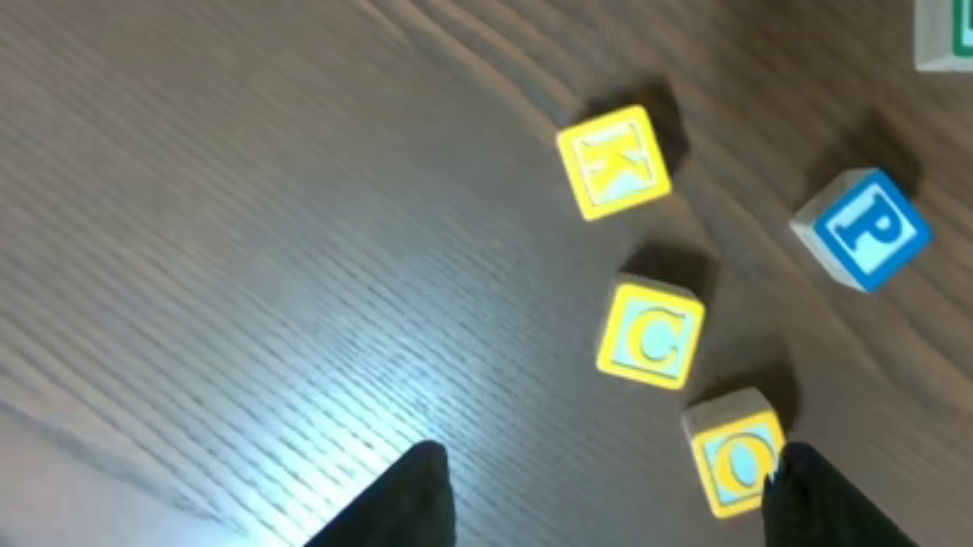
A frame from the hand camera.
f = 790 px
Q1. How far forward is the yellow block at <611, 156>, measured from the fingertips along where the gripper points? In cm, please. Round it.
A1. 17 cm.

